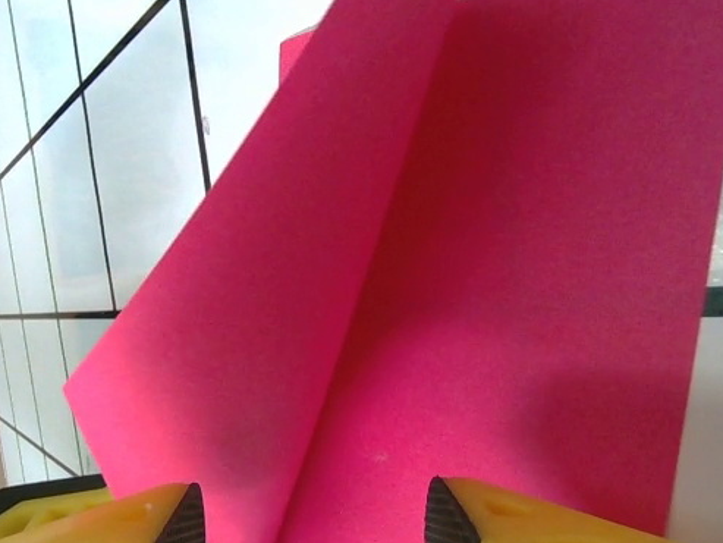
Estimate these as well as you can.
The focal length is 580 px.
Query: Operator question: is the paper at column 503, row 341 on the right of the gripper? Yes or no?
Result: yes
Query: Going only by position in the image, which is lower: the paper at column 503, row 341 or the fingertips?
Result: the fingertips
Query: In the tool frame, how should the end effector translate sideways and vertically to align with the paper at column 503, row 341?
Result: 33 mm right, then 20 mm up
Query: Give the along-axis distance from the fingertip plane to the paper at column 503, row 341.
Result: approx. 19 mm
